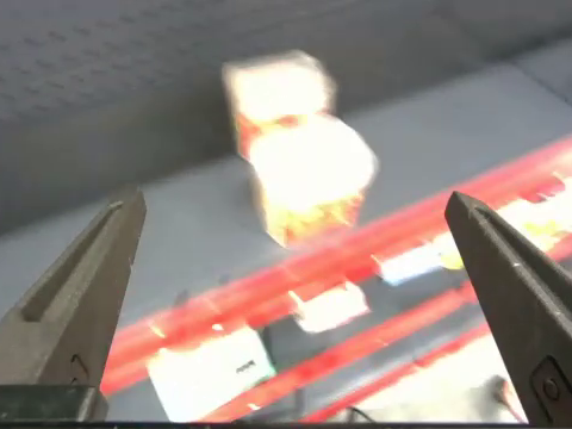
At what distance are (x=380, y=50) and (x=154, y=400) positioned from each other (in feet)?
2.06

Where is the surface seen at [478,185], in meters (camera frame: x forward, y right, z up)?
(0.387, 0.185, 0.028)

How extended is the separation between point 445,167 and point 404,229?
0.09 metres

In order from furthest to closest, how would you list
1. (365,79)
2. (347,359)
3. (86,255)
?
1. (347,359)
2. (365,79)
3. (86,255)

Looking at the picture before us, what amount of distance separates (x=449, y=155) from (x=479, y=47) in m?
0.22

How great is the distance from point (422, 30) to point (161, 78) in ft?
1.18

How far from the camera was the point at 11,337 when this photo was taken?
0.243ft

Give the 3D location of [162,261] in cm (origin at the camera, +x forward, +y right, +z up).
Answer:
(34.3, -10.8, -4.2)

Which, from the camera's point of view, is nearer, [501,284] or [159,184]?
[501,284]

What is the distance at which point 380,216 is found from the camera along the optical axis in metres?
0.37

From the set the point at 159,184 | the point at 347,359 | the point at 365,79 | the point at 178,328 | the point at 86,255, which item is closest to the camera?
the point at 86,255

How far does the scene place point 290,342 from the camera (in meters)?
0.70

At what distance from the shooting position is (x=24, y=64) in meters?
0.40

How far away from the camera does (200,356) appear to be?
0.62 metres

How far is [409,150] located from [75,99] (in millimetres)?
376

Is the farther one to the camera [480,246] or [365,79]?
[365,79]

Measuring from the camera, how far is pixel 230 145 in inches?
16.79

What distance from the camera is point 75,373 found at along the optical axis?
3.23 inches

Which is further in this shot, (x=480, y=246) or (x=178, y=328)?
(x=178, y=328)

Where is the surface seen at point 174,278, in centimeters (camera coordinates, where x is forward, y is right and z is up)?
(33.3, -9.5, -5.5)

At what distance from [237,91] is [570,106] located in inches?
15.01

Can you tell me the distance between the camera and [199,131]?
1.433 ft

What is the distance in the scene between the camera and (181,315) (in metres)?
0.32
